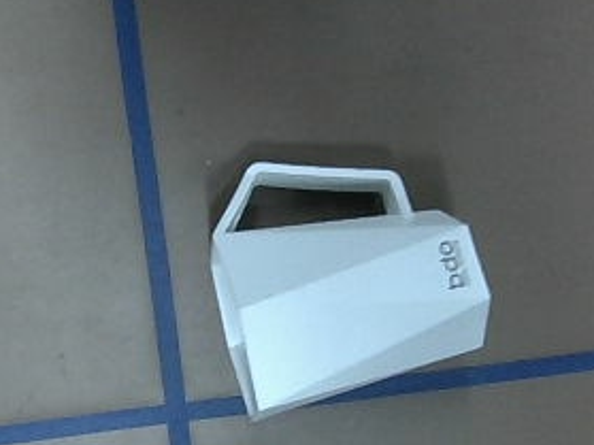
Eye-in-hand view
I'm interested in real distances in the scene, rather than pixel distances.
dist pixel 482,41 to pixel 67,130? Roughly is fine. 19 centimetres
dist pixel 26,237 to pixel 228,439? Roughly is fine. 14 centimetres
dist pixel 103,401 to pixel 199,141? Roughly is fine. 13 centimetres
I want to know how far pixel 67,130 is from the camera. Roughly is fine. 44 centimetres
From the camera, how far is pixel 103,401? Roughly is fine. 46 centimetres
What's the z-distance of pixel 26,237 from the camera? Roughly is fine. 44 centimetres
